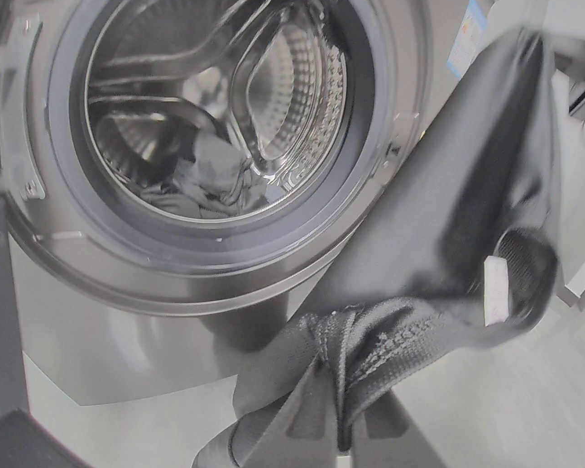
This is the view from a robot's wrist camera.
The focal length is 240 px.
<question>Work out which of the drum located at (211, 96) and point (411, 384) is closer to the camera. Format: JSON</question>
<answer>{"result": "drum located at (211, 96)"}</answer>
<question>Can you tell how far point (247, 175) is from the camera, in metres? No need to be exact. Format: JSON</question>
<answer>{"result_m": 0.42}</answer>
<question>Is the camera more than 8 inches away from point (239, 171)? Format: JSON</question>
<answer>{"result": true}</answer>
